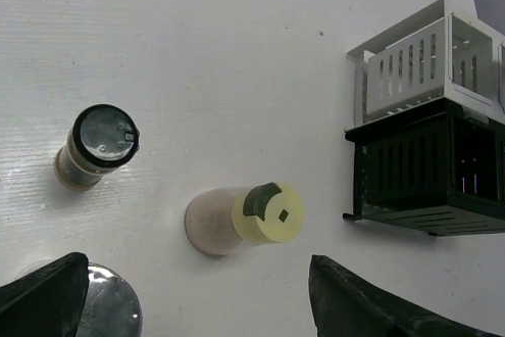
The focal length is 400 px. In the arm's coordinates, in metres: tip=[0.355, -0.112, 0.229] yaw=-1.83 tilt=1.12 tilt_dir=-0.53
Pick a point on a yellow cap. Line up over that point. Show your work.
Yellow cap: at (269, 211)
Going straight down, the gripper lands at: (79, 275)
Gap right in the image ≈ 0.114 m
Gap up in the image ≈ 0.047 m
Image right, in the arm's axes = (cos(yaw), sin(yaw)) = (cos(-1.83), sin(-1.83)) = (-0.256, -0.967)
Image up, in the arm's axes = (-sin(yaw), cos(yaw)) = (0.967, -0.256)
Move = gap right × image right + gap up × image up = 0.114 × (-0.256, -0.967) + 0.047 × (0.967, -0.256) = (0.016, -0.122) m
New position = tip + move = (0.355, -0.112) + (0.016, -0.122) = (0.371, -0.234) m
Length of the move = √(0.016² + (-0.122)²) = 0.123 m
Lined up to begin with (within 0.02 m)? 0.123 ≥ 0.02, so no
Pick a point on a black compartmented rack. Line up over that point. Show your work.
Black compartmented rack: at (441, 171)
Going straight down, the gripper lands at: (79, 275)
Gap right in the image ≈ 0.307 m
Gap up in the image ≈ 0.102 m
Image right, in the arm's axes = (cos(yaw), sin(yaw)) = (cos(-1.83), sin(-1.83)) = (-0.256, -0.967)
Image up, in the arm's axes = (-sin(yaw), cos(yaw)) = (0.967, -0.256)
Move = gap right × image right + gap up × image up = 0.307 × (-0.256, -0.967) + 0.102 × (0.967, -0.256) = (0.020, -0.323) m
New position = tip + move = (0.355, -0.112) + (0.020, -0.323) = (0.375, -0.435) m
Length of the move = √(0.020² + (-0.323)²) = 0.324 m
Lined up to begin with (within 0.02 m)? 0.324 ≥ 0.02, so no
